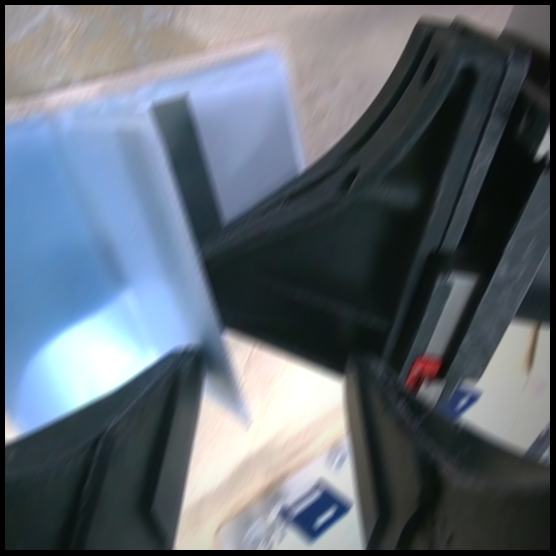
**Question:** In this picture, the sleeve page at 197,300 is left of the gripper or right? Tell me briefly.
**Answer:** left

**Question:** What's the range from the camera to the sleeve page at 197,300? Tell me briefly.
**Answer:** Depth: 5.1 inches.

